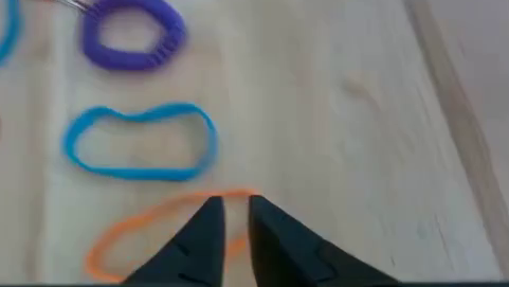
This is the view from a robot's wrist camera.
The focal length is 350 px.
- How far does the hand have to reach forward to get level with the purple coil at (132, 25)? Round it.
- That'd be 10 centimeters.
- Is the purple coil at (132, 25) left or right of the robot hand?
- That's left.
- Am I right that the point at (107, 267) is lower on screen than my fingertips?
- Yes.
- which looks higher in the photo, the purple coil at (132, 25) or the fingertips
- The purple coil at (132, 25) is higher in the photo.
